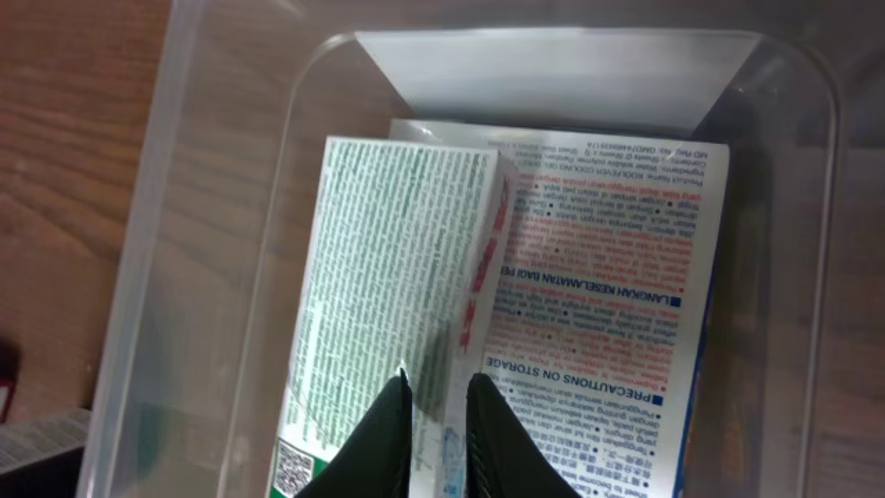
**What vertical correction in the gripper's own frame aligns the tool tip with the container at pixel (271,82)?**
55mm up

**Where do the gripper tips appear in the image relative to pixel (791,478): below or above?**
Above

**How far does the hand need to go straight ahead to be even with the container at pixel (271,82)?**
144mm

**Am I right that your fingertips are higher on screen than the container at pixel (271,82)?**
No

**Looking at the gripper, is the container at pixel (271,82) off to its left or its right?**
Left

